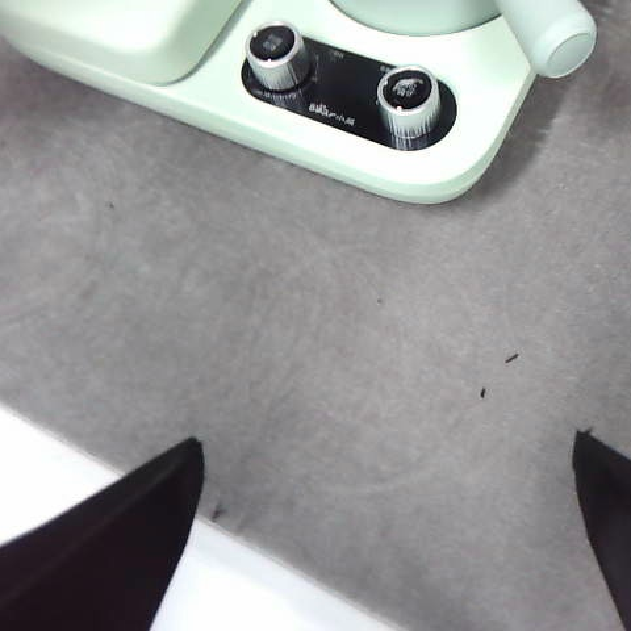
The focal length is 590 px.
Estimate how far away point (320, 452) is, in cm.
33.3
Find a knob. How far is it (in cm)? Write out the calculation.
Position in the image: (276, 51)
Endpoints: (251, 68), (304, 45)
Span in pixels = √((304 - 251)² + (68 - 45)²) = 58 px
Physical span ≈ 3.3 cm
Depth = focal length · physical span / span in pixels = 590 · 3.3 / 58 = 33.6 cm
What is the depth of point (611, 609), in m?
0.290
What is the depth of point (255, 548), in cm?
32.0
